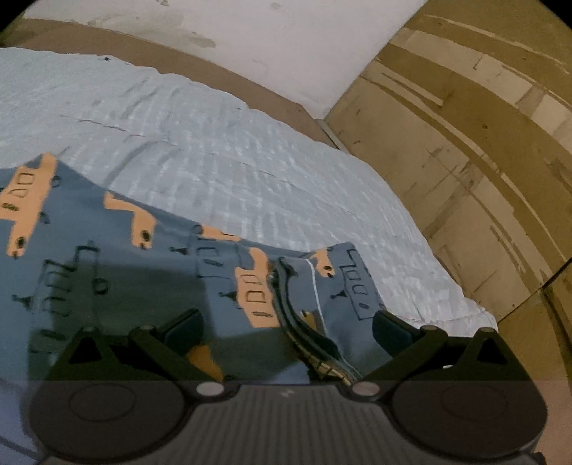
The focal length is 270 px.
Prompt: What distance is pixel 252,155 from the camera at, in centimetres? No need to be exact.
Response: 36 centimetres.

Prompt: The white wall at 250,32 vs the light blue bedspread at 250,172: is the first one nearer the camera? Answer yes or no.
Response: No.

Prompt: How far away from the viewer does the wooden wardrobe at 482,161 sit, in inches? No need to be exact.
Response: 26 inches.

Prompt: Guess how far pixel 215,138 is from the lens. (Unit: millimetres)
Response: 340 millimetres.

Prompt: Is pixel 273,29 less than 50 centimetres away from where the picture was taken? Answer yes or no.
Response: No.

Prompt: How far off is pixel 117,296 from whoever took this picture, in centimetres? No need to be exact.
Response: 13 centimetres.

